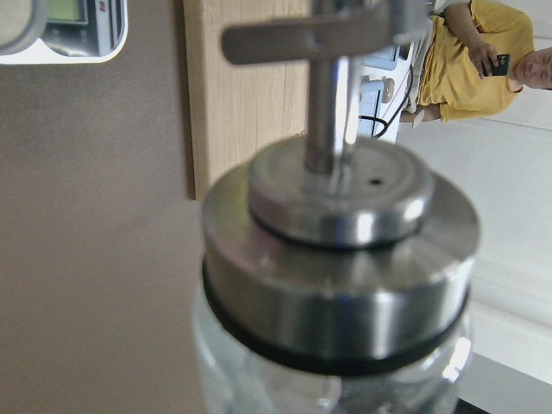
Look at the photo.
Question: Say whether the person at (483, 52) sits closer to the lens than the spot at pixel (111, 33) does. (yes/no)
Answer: no

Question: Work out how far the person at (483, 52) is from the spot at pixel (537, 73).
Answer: It comes to 27.3 cm.

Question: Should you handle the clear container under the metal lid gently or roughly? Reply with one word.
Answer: Gently

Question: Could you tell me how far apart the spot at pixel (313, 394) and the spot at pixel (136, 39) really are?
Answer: About 22.2 cm apart.

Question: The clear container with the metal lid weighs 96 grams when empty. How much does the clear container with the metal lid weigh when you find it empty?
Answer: It weighs 96 grams when empty.

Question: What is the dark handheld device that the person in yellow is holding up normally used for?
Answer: It looks like a phone, which is normally used for calls, messages and taking pictures.

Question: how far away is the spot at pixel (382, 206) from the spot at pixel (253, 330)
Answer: Best guess: 6.9 cm.

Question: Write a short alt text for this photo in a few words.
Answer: Metal-topped clear container, seen up close

